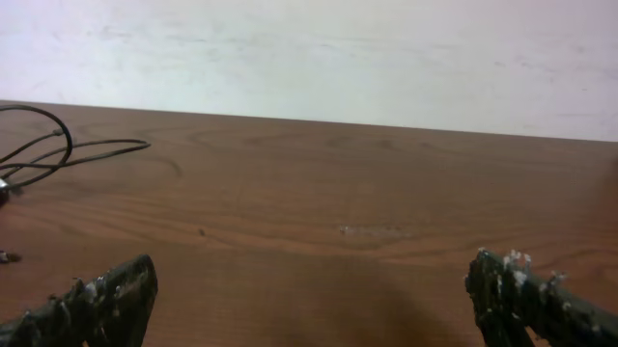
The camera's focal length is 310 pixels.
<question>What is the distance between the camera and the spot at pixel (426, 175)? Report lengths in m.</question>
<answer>approx. 0.457 m</answer>
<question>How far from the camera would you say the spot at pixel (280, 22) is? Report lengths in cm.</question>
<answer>approx. 51.3 cm</answer>
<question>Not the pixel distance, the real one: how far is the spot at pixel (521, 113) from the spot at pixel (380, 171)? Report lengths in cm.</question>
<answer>approx. 31.0 cm</answer>
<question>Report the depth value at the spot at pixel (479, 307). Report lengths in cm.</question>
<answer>approx. 9.0 cm</answer>
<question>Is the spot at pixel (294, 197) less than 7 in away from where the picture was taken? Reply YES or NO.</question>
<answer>NO</answer>
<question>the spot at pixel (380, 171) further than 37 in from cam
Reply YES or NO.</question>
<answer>NO</answer>
